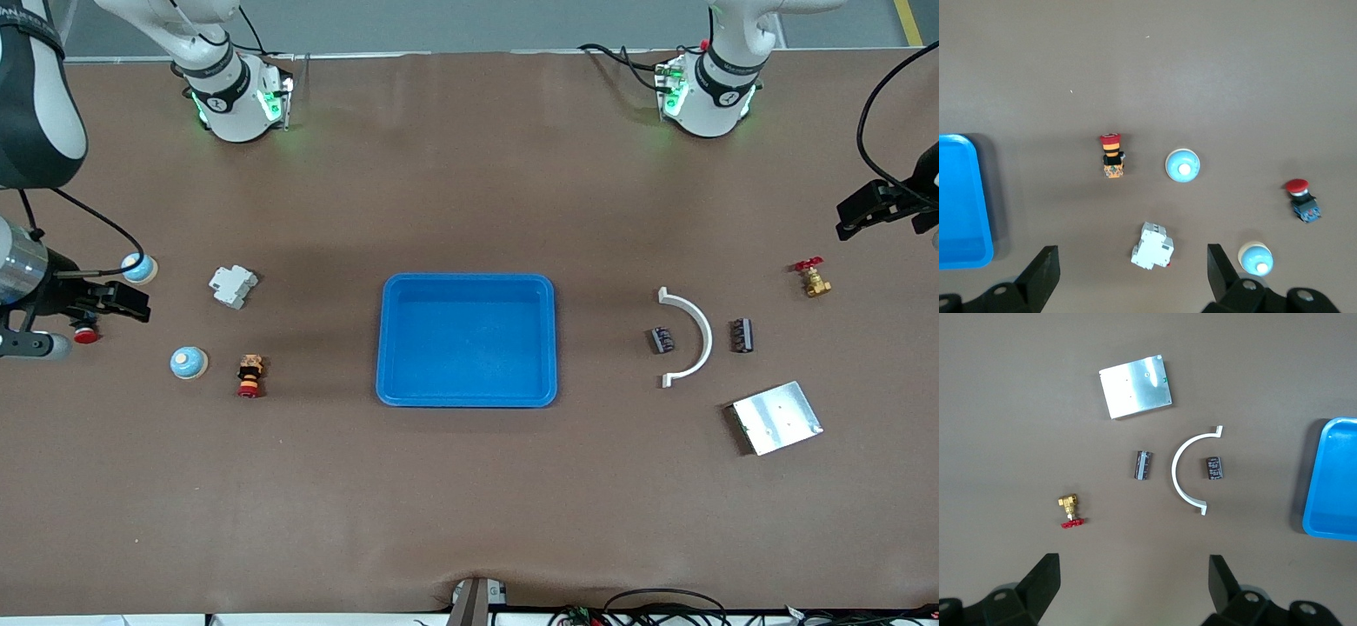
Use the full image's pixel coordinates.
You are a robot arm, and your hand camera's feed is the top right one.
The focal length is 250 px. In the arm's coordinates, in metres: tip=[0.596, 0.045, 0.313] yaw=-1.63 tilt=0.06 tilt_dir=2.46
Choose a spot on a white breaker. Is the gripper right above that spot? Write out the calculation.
White breaker: pixel (1152, 247)
Where the gripper would land: (1148, 161)
Offset right in the image ≈ 0.007 m
Offset up in the image ≈ -0.159 m
Image right, in the arm's axes = (cos(yaw), sin(yaw)) = (cos(-1.63), sin(-1.63)) = (-0.059, -0.998)
Image up, in the arm's axes = (-sin(yaw), cos(yaw)) = (0.998, -0.059)
Move = offset right × image right + offset up × image up = 0.007 × (-0.059, -0.998) + (-0.159) × (0.998, -0.059) = (-0.159, 0.002) m
Goal = tip + move = (0.596, 0.045) + (-0.159, 0.002) = (0.437, 0.047) m
Length of the move = √((-0.159)² + 0.002²) = 0.159 m
Lined up (within 0.02 m)? 0.159 ≥ 0.02, so no
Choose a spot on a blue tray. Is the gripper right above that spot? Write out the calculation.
Blue tray: pixel (979, 195)
Where the gripper would land: (1148, 161)
Offset right in the image ≈ -0.311 m
Offset up in the image ≈ -0.057 m
Image right, in the arm's axes = (cos(yaw), sin(yaw)) = (cos(-1.63), sin(-1.63)) = (-0.059, -0.998)
Image up, in the arm's axes = (-sin(yaw), cos(yaw)) = (0.998, -0.059)
Move = offset right × image right + offset up × image up = -0.311 × (-0.059, -0.998) + (-0.057) × (0.998, -0.059) = (-0.039, 0.314) m
Goal = tip + move = (0.596, 0.045) + (-0.039, 0.314) = (0.557, 0.359) m
Length of the move = √((-0.039)² + 0.314²) = 0.316 m
Lined up (within 0.02 m)? 0.316 ≥ 0.02, so no
